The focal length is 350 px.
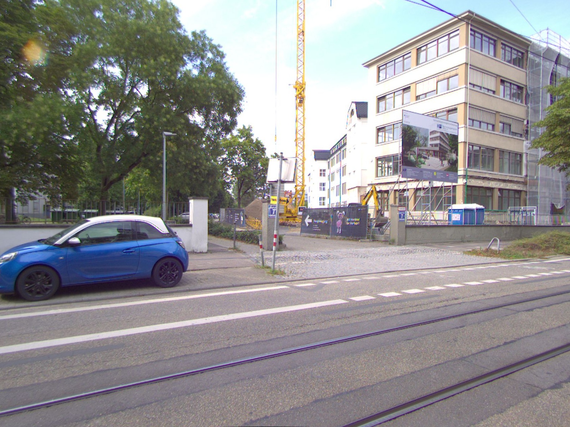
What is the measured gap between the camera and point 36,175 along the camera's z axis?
15883 mm

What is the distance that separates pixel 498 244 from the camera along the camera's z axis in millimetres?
18233

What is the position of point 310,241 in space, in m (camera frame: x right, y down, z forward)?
(1.23, 1.34, 17.46)

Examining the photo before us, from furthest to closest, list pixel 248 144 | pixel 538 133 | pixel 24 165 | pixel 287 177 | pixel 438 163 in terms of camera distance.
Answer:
pixel 248 144
pixel 538 133
pixel 438 163
pixel 24 165
pixel 287 177

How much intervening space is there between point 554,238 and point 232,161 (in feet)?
115

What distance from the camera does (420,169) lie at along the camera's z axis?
65.5 ft

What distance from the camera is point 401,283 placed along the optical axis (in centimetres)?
786

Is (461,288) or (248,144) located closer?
(461,288)

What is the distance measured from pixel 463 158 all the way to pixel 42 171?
1436 inches

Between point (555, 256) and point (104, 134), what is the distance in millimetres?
20811

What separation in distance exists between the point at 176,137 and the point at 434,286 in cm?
1354

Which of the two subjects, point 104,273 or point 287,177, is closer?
point 104,273

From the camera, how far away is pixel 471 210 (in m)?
23.7

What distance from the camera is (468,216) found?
77.1 ft

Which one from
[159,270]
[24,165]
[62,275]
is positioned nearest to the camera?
[62,275]

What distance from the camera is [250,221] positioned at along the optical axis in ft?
134

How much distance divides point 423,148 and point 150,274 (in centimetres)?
1731

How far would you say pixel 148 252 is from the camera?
277 inches

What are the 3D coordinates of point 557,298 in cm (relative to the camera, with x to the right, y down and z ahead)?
(496, 149, 664)

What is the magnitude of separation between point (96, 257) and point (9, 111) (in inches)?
478

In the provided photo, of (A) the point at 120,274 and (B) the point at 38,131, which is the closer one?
(A) the point at 120,274

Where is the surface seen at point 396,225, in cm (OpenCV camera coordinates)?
(561, 56, 1798)

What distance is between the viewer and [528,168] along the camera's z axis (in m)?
44.4
